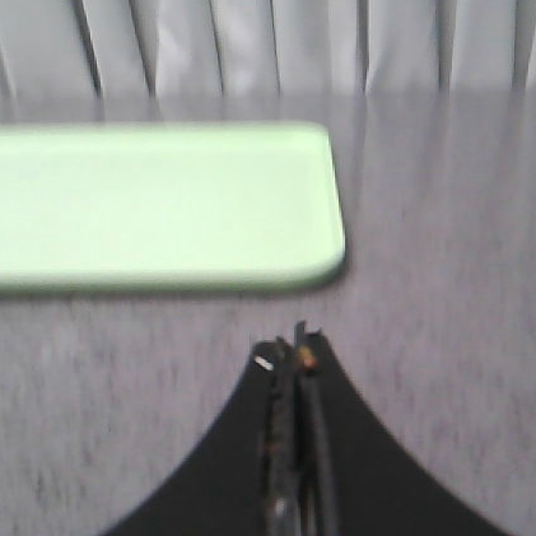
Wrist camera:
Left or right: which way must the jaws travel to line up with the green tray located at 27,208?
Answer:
Left
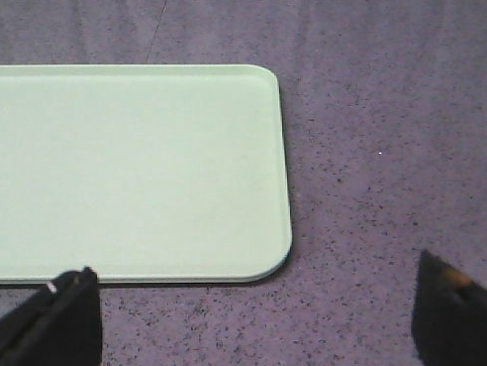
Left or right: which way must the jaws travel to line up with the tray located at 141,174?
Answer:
Left
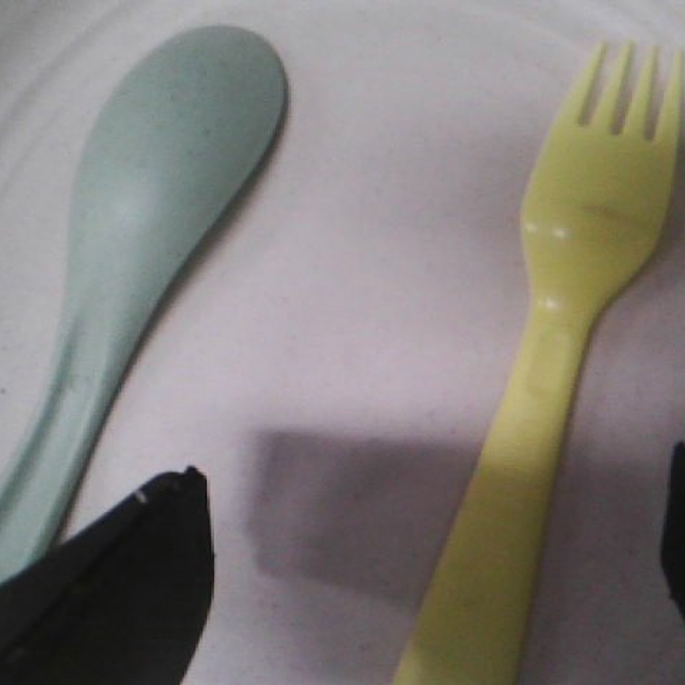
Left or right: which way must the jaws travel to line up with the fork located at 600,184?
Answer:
Right
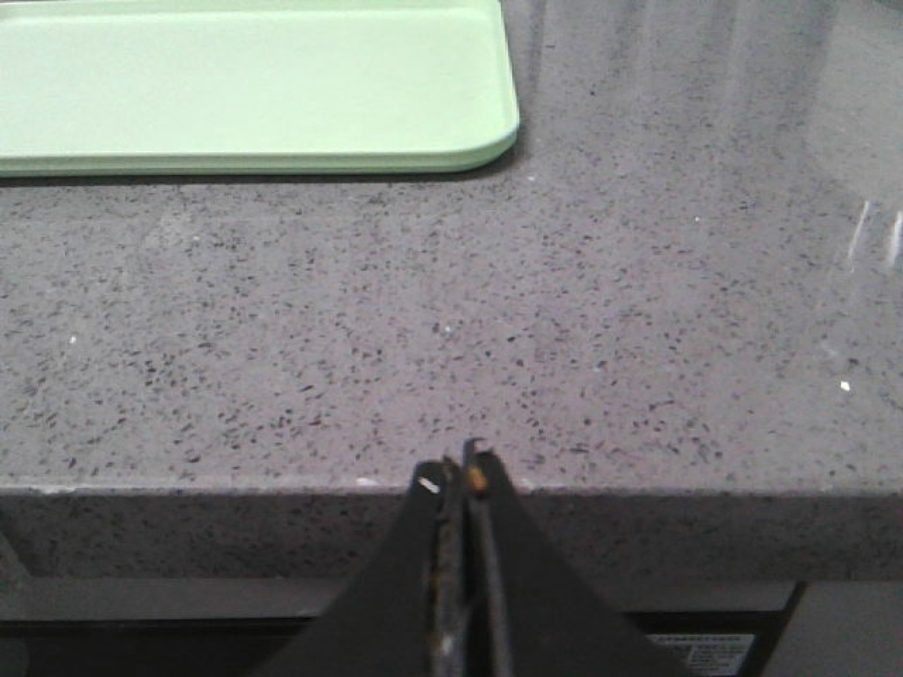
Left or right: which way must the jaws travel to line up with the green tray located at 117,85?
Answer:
Left
